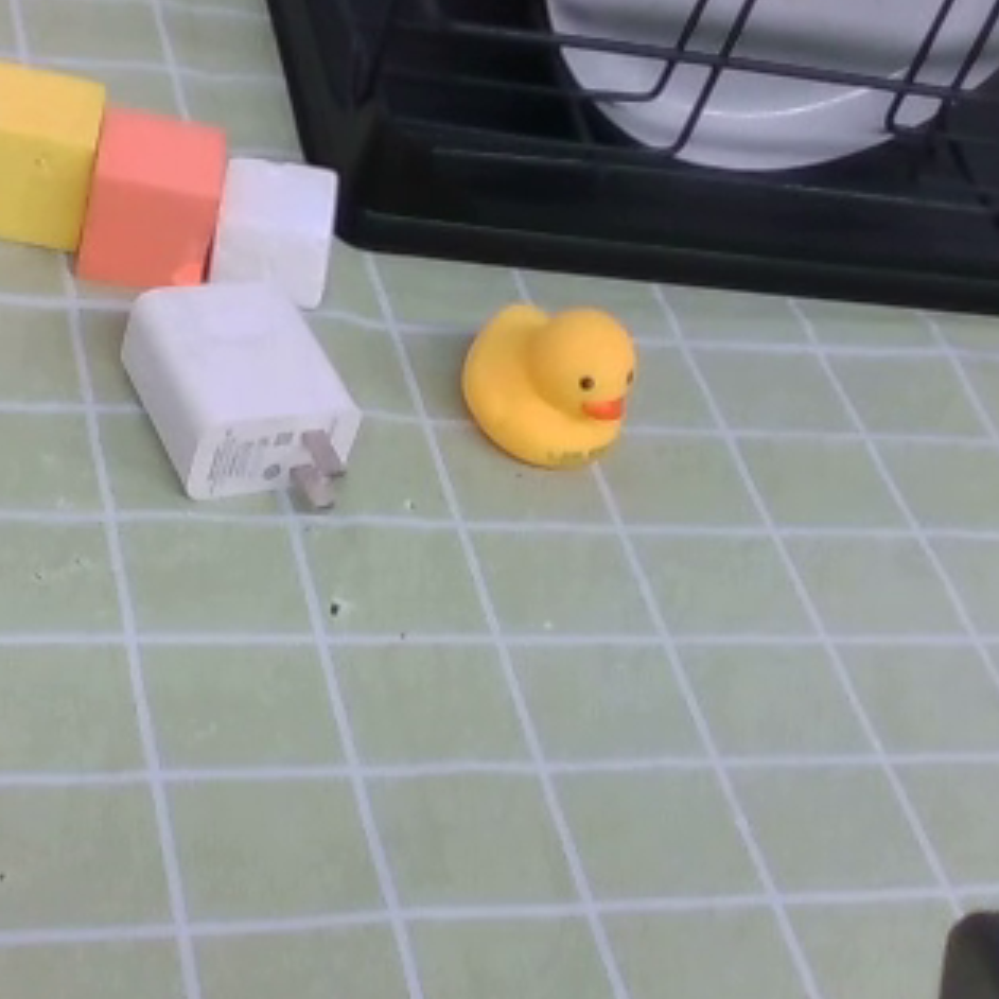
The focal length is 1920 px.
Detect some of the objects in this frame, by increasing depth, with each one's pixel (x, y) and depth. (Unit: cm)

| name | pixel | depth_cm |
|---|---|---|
| white power adapter | [237, 389] | 48.6 |
| orange cube | [157, 182] | 52.3 |
| yellow rubber duck | [545, 389] | 52.4 |
| white cube | [275, 221] | 53.8 |

